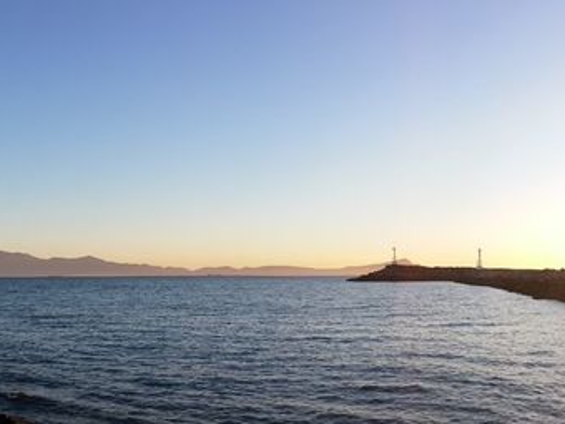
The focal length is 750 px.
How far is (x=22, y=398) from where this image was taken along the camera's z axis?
86.9 ft

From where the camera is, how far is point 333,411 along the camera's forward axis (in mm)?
24859

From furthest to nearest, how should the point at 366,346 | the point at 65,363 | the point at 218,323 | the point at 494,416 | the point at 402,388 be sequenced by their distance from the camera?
the point at 218,323 > the point at 366,346 > the point at 65,363 > the point at 402,388 > the point at 494,416

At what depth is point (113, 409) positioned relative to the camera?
974 inches

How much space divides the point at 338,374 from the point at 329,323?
28.4 meters

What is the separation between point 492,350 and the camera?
4215cm

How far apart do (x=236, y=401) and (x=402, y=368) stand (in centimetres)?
1066

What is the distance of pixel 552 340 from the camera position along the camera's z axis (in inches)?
1893

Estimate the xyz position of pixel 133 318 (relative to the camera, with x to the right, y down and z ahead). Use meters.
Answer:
(-13.12, 9.37, 65.50)

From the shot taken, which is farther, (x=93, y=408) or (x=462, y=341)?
(x=462, y=341)

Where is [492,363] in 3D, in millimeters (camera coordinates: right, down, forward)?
(9971, 7248, 36733)

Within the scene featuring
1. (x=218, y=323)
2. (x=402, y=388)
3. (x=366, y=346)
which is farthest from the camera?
(x=218, y=323)

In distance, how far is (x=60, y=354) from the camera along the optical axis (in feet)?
126

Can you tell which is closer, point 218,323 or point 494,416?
point 494,416

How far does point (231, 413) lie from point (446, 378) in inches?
442

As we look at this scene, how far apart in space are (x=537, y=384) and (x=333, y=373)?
8238 millimetres

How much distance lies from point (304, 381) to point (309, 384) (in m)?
0.78

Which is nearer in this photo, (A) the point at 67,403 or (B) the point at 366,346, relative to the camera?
(A) the point at 67,403

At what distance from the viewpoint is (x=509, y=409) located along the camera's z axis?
25721mm

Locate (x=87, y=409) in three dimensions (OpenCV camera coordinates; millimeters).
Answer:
(-6503, 6574, 24677)

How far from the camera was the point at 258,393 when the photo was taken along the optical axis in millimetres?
28022

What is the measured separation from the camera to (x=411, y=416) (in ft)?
79.7

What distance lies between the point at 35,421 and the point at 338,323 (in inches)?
1568
